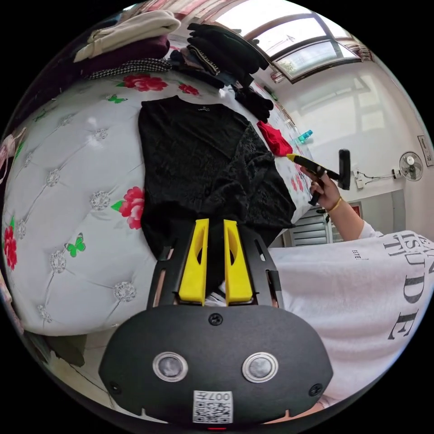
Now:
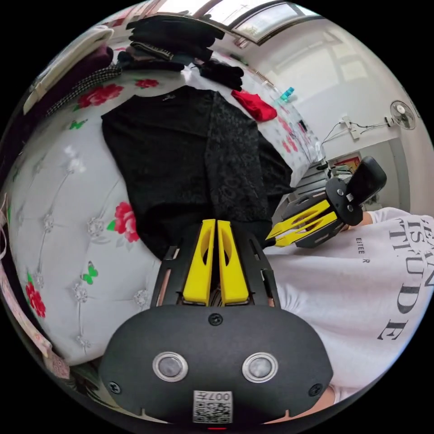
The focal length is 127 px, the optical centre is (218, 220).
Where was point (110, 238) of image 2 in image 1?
[111, 217]
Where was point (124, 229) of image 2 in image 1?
[129, 214]
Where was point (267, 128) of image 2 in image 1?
[281, 163]
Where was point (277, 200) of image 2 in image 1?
[276, 232]
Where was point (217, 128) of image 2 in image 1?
[239, 151]
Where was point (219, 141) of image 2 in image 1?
[238, 162]
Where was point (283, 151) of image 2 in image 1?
[290, 188]
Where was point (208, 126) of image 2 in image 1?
[232, 147]
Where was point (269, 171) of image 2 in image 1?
[275, 202]
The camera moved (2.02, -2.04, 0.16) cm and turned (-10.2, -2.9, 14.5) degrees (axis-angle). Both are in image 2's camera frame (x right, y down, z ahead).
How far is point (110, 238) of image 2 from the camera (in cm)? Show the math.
Match in image 1: (111, 217)
Lens distortion: too large to triangulate
Depth by eye: about 15.6 cm
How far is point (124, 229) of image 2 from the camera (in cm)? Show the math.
Match in image 1: (129, 214)
Lens distortion: too large to triangulate
Depth by eye: about 17.0 cm
